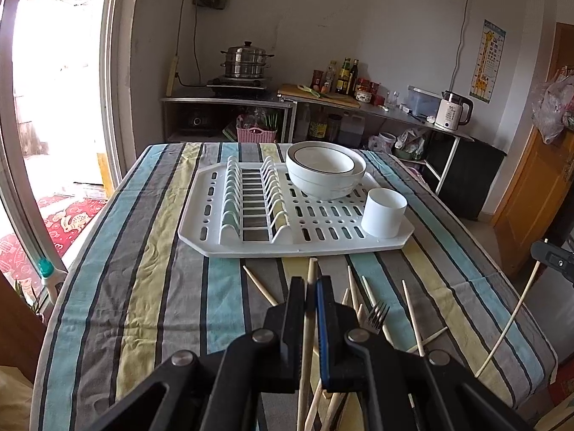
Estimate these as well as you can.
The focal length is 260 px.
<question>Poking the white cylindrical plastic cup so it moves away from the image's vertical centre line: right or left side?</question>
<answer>left</answer>
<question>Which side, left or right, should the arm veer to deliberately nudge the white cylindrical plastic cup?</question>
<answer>right</answer>
